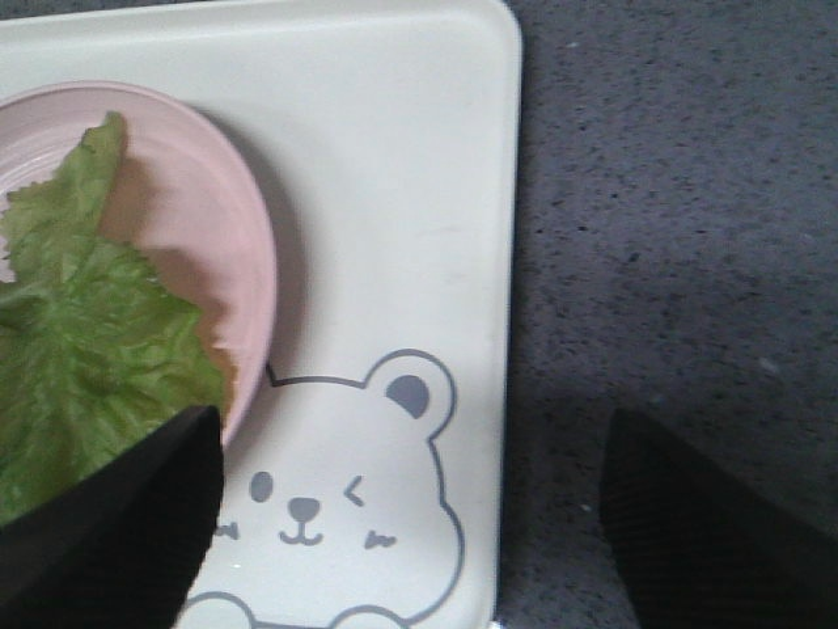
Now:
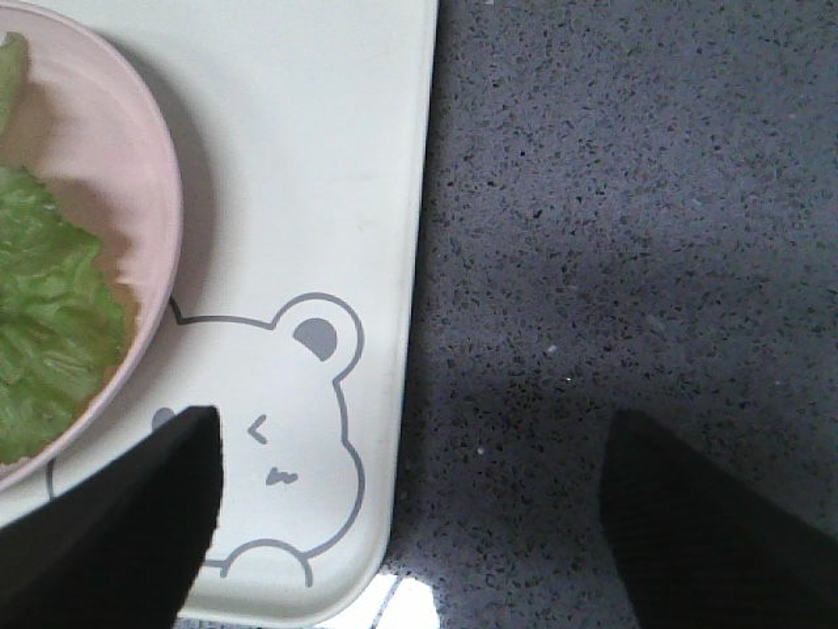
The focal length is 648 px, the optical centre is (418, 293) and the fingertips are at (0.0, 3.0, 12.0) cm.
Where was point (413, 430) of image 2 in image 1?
[513, 489]
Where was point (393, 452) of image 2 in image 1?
[495, 512]
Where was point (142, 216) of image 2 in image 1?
[235, 282]
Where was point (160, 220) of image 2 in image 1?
[254, 285]
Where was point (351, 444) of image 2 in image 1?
[449, 506]
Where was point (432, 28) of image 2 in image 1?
[517, 77]
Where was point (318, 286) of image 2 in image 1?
[409, 342]
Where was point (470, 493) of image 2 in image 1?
[577, 554]
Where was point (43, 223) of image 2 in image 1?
[147, 295]
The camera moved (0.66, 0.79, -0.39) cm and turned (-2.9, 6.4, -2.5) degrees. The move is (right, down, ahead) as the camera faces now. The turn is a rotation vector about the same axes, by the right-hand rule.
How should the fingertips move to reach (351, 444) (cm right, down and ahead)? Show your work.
Match in image 1: (449, 506)
Lens distortion: small
Corrected for the turn = (449, 506) rotated by (2.9, -6.4, 2.5) degrees = (368, 470)
Shift in y = 470 - 444 = 26 px
Pixels from centre = 470 - 293 = 177 px
Depth = (focal length * move down - pixels from centre * move ahead) / shift = (648 * 0.79 - 177 * (-0.39)) / 26 = (511.92 - (-69.03)) / 26 = 580.95 / 26 = 22.3 cm
Right of the camera = (x - centre x) * depth / focal length = (351 - 418) * 22.3 / 648 = -2.3 cm
Down from the camera = (y - centre y) * depth / focal length = (444 - 293) * 22.3 / 648 = 5.2 cm
Offset = (right, down, depth) - fingertips = (-2.3, 5.2, 22.3) - (0.0, 3.0, 12.0) = (-2.3, 2.2, 10.3) cm
Would the fingertips close on that exact spot? no
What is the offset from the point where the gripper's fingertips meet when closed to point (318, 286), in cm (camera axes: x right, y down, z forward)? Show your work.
Match in image 1: (409, 342)
Lens distortion: small
Corrected for the turn = (409, 342) rotated by (2.9, -6.4, 2.5) degrees = (335, 307)
Shift in y = 307 - 286 = 21 px
Pixels from centre = 307 - 293 = 14 px
Depth = (focal length * move down - pixels from centre * move ahead) / shift = (648 * 0.79 - 14 * (-0.39)) / 21 = (511.92 - (-5.46)) / 21 = 517.38 / 21 = 24.6 cm
Right of the camera = (x - centre x) * depth / focal length = (318 - 418) * 24.6 / 648 = -3.8 cm
Down from the camera = (y - centre y) * depth / focal length = (286 - 293) * 24.6 / 648 = -0.3 cm
Offset = (right, down, depth) - fingertips = (-3.8, -0.3, 24.6) - (0.0, 3.0, 12.0) = (-3.8, -3.3, 12.6) cm
Would the fingertips close on that exact spot? no
